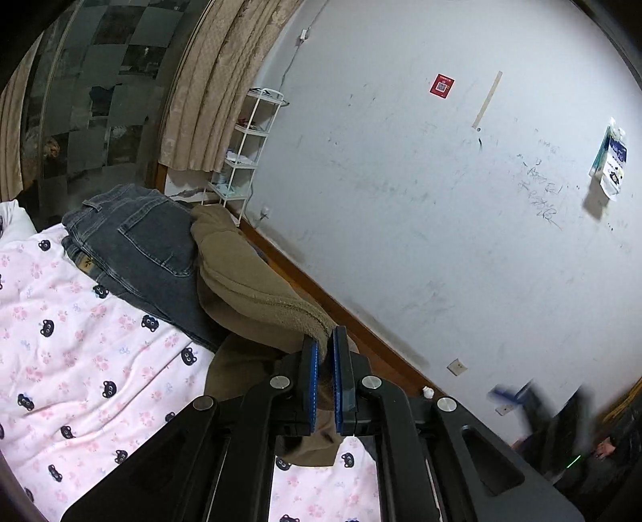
Let me know the depth of the spot at pixel (439, 237).
The depth of the spot at pixel (439, 237) is 105.0 centimetres.
I'd like the distance from the camera to the spot at pixel (421, 80).
Seen from the camera, the spot at pixel (421, 80) lies at a depth of 85.1 centimetres.
From this vantage point, how far off is the spot at pixel (240, 117)?
In camera coordinates, the spot at pixel (240, 117) has a depth of 129.7 centimetres.
